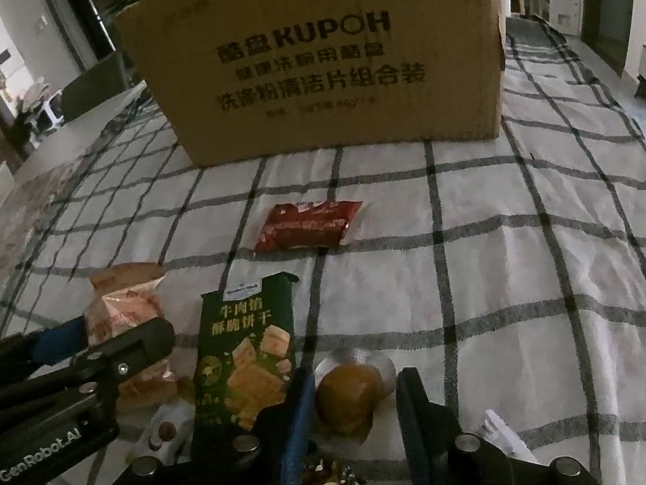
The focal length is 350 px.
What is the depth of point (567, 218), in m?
0.16
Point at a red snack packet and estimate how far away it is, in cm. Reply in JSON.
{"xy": [305, 224], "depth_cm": 16.8}
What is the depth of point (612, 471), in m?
0.09
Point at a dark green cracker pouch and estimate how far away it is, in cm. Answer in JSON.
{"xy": [245, 334], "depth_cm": 14.3}
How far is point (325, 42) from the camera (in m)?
0.15
